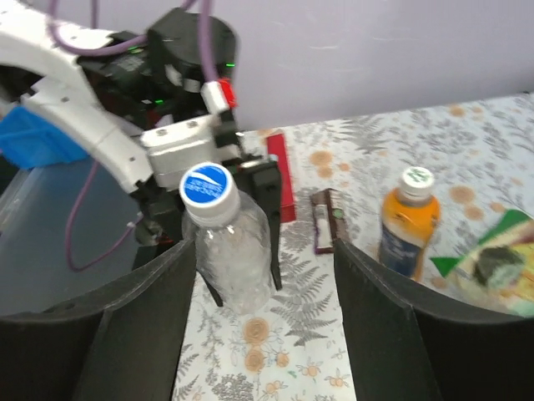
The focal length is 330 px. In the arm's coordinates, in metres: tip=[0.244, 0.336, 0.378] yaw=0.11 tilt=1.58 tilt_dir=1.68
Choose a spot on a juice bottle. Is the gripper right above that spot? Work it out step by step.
Juice bottle: at (410, 208)
Where the gripper would land: (320, 398)
Offset right in the image: about 0.122 m
Offset up in the image: about 0.135 m
Image right, in the arm's axes = (cos(yaw), sin(yaw)) = (cos(0.11), sin(0.11)) = (0.994, 0.110)
Image up, in the arm's axes = (-sin(yaw), cos(yaw)) = (-0.110, 0.994)
Move = offset right * image right + offset up * image up = 0.122 * (0.994, 0.110) + 0.135 * (-0.110, 0.994) = (0.106, 0.148) m
Goal = tip + move = (0.244, 0.336) + (0.106, 0.148) = (0.350, 0.484) m
Length of the move = sqrt(0.106^2 + 0.148^2) = 0.182 m
Lined up (within 0.02 m)? 0.182 >= 0.02, so no
